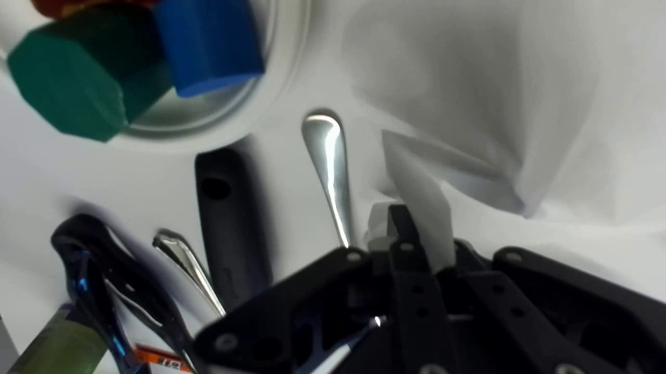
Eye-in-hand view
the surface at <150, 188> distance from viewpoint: 21.0 centimetres
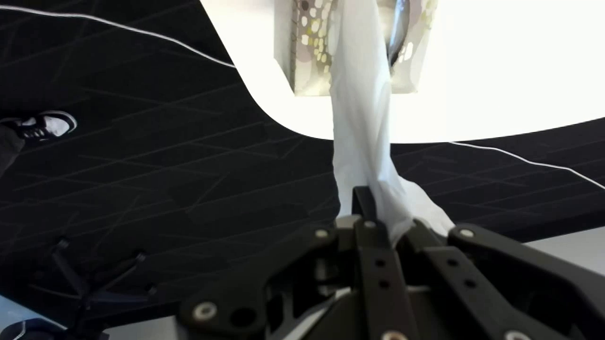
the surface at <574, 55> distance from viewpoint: 50.2 centimetres
